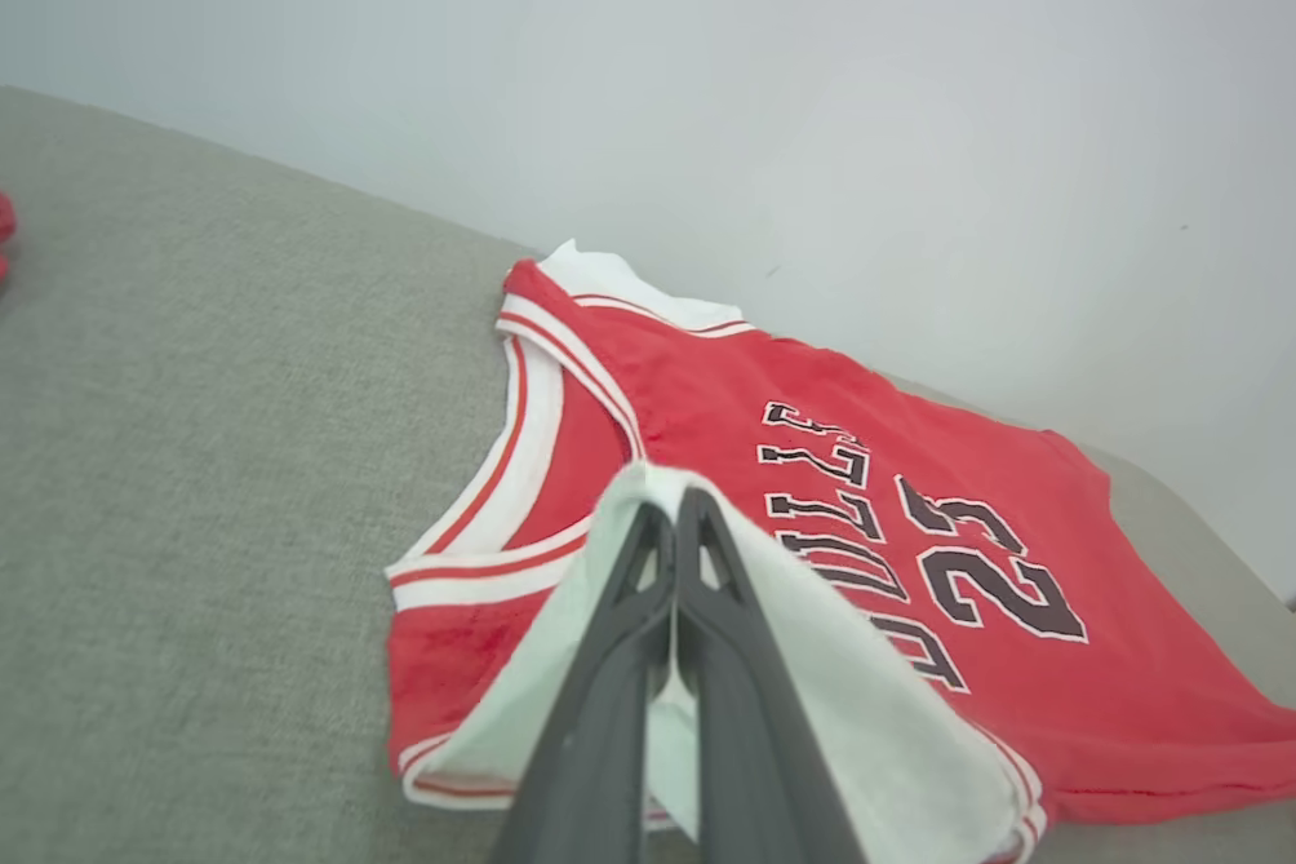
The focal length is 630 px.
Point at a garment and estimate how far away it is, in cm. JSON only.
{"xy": [939, 505], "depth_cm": 32.3}
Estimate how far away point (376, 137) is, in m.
0.494
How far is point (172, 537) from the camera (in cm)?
17.0
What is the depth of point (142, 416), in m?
0.191
